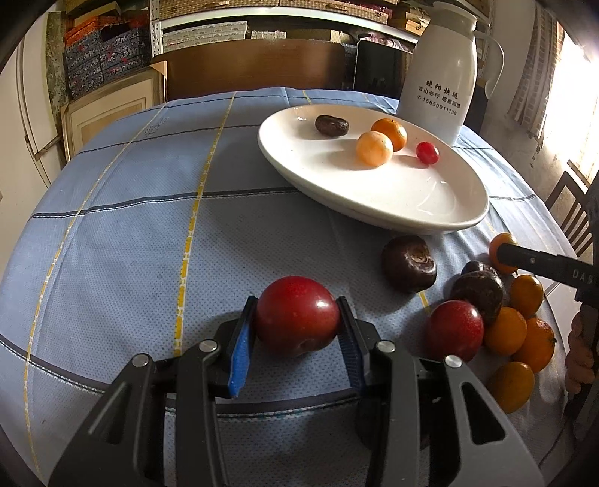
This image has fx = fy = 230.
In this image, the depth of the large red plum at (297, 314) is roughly 9.4cm.
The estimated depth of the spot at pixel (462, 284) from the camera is 11.8cm.
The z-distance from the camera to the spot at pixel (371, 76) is 84.1cm.
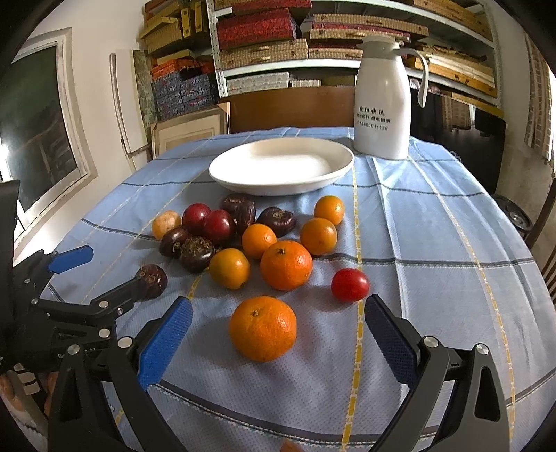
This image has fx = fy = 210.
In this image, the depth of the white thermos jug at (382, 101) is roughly 34.5cm.
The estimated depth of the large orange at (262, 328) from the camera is 12.3cm.
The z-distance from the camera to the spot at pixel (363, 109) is 38.3cm.
